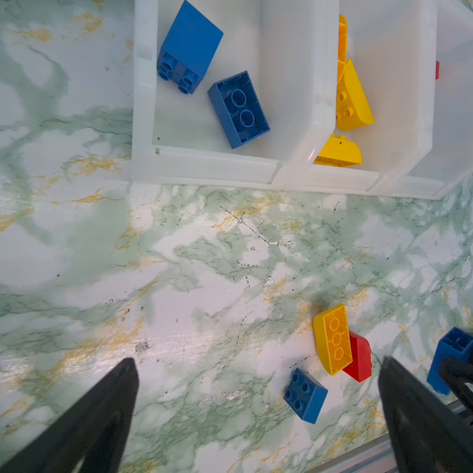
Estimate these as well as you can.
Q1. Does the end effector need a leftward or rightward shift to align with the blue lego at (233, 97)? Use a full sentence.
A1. To line up with the blue lego at (233, 97), the gripper must shift left.

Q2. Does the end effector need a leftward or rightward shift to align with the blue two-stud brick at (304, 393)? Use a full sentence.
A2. To line up with the blue two-stud brick at (304, 393), the gripper must shift right.

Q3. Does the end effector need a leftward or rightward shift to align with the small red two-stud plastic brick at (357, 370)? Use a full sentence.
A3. To line up with the small red two-stud plastic brick at (357, 370), the gripper must shift right.

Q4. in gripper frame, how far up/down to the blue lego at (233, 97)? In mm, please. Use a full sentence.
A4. The up/down move of the end effector in its own frame that lines it up with the blue lego at (233, 97) is 73 millimetres up.

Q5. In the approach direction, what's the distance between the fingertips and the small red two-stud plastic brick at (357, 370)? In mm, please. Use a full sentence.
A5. Only counting the approach direction, the small red two-stud plastic brick at (357, 370) is forward of the fingertip plane by 125 millimetres.

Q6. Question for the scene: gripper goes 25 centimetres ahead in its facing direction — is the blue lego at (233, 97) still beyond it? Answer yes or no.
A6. No

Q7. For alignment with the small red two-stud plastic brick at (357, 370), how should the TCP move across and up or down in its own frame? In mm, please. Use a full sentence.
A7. The sideways and vertical offset from the gripper's axis to the small red two-stud plastic brick at (357, 370) is 110 millimetres right and 178 millimetres down.

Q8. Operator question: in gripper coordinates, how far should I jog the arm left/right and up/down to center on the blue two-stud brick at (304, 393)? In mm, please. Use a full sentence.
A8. Aligning the claw with the blue two-stud brick at (304, 393) in the gripper's own frame takes 48 millimetres right and 169 millimetres down.

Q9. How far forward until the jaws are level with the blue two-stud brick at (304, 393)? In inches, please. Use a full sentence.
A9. Ignoring sideways offset, the blue two-stud brick at (304, 393) is ahead of the fingertips along the gripper's pointing direction by 3.8 inches.

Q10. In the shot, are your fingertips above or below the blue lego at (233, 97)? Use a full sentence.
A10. The fingertips appear below the blue lego at (233, 97) in the shot.

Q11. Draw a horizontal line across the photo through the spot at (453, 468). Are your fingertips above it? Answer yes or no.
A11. Yes.

